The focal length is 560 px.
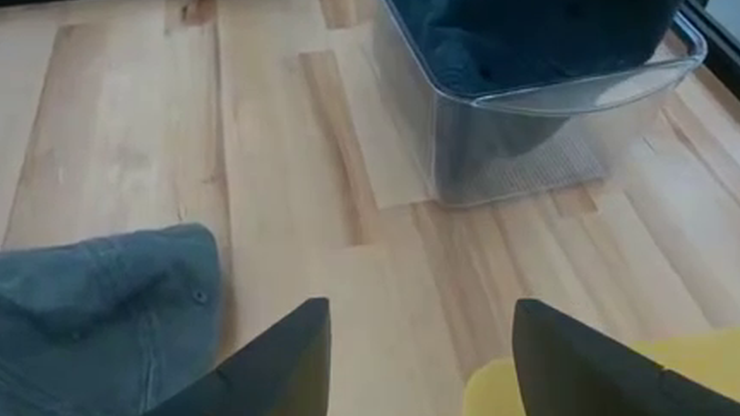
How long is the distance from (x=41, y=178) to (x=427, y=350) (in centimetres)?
27.6

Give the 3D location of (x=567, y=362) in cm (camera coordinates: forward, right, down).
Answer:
(8.1, 2.9, 2.3)

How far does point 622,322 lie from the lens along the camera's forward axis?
29.8cm

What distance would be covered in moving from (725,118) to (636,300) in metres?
0.19

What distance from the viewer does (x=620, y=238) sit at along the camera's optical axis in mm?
335

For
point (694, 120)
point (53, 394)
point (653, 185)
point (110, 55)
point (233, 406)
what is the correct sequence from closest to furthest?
point (233, 406) < point (53, 394) < point (653, 185) < point (694, 120) < point (110, 55)

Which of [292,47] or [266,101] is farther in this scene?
[292,47]

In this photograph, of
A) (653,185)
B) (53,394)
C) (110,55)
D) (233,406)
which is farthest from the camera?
(110,55)

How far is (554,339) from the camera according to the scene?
0.283 ft

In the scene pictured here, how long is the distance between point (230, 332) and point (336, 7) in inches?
12.60

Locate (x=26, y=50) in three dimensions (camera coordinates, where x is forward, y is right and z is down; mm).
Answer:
(458, -281, -129)

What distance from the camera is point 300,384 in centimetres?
7.5

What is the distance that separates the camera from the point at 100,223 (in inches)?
13.52

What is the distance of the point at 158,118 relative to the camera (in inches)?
15.92

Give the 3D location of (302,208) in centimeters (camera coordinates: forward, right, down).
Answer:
(35.1, -4.3, 0.0)

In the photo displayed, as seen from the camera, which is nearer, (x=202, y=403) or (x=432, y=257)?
(x=202, y=403)

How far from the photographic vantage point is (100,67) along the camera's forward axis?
443 millimetres

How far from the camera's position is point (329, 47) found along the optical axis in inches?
18.12

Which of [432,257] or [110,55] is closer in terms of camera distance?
[432,257]

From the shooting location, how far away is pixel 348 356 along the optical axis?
286 mm

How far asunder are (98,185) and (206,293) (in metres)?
0.13

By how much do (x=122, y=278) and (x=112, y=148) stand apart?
145mm

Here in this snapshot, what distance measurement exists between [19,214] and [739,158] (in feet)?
1.57
